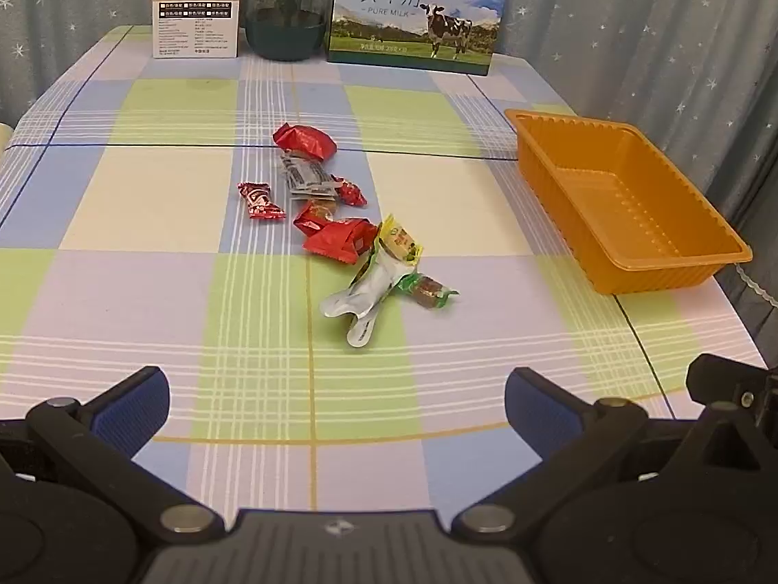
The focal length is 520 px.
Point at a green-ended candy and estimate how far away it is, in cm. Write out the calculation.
Location: (429, 290)
Edge pixels: (400, 279), (447, 302)
Span in pixels = sqrt((447 - 400)^2 + (302 - 279)^2) = 52 px
Real span: about 4.2 cm
Depth = focal length * real span / span in pixels = 520 * 4.2 / 52 = 42.0 cm
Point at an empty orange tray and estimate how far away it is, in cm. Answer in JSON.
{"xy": [668, 269], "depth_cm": 41.1}
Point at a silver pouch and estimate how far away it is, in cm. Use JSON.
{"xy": [362, 297], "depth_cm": 38.1}
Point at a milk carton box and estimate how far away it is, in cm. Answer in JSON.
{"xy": [417, 5], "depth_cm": 72.4}
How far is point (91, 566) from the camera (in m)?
0.047
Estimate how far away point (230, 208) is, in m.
0.477
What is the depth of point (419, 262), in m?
0.450
